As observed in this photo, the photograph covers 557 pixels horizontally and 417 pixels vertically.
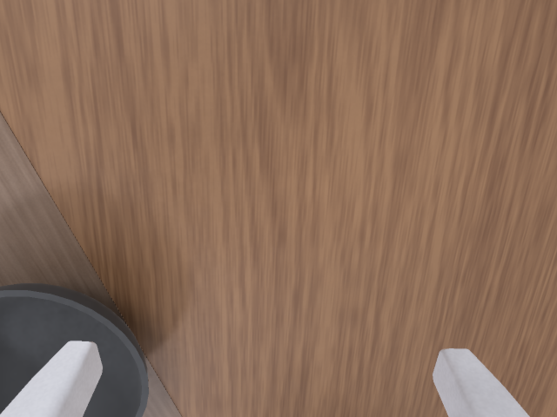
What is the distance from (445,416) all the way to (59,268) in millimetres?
230

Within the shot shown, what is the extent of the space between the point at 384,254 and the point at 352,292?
0.025 meters

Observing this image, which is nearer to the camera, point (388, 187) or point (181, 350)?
point (388, 187)

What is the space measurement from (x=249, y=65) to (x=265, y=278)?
99 mm

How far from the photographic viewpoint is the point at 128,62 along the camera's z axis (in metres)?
0.159

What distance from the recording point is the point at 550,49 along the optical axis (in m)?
0.174

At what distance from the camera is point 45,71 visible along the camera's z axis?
157 mm

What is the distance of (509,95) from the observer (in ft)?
0.587

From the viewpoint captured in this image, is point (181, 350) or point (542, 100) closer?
point (542, 100)

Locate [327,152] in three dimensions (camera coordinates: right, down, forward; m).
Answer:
(0.021, -0.025, 0.181)

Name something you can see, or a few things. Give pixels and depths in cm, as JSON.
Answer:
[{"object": "bowl", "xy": [16, 344], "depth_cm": 19.6}]

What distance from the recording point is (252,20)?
0.158 metres

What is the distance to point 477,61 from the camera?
172 millimetres

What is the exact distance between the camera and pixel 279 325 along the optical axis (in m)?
0.212

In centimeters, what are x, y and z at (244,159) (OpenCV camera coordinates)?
(-1.5, -2.1, 17.8)

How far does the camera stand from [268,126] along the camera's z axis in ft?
0.570

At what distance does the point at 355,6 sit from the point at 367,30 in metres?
0.010
